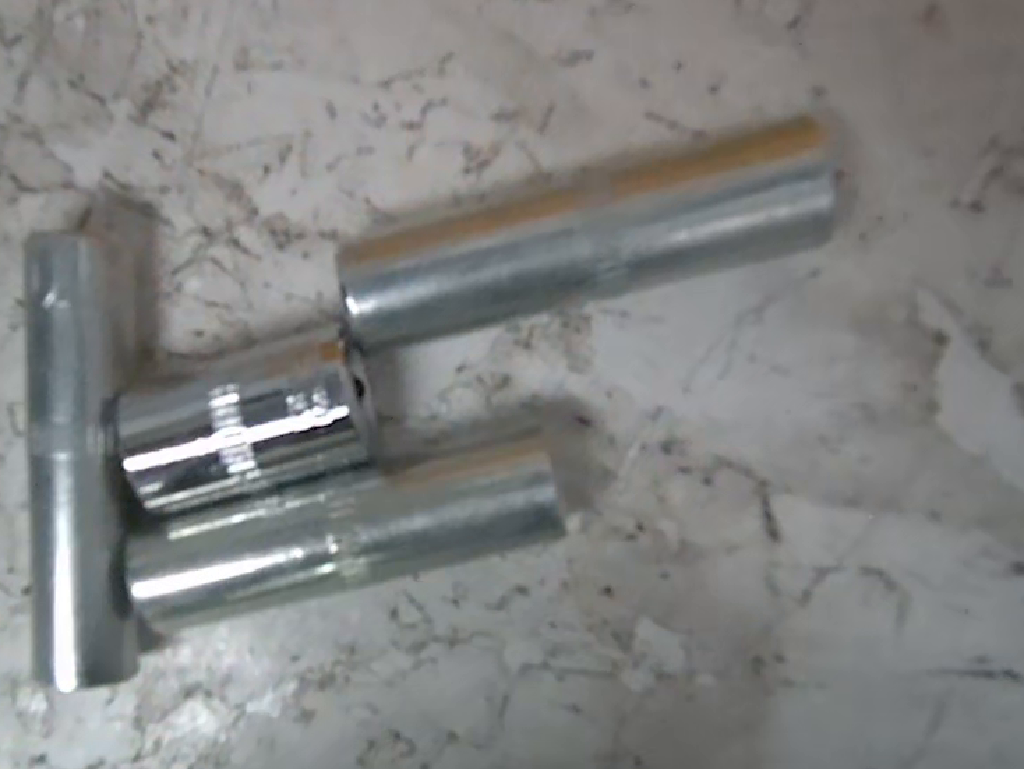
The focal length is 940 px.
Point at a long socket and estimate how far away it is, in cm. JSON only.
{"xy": [735, 203], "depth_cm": 9.2}
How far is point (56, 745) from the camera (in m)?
0.116
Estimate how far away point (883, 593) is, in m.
0.100
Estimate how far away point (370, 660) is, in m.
0.109
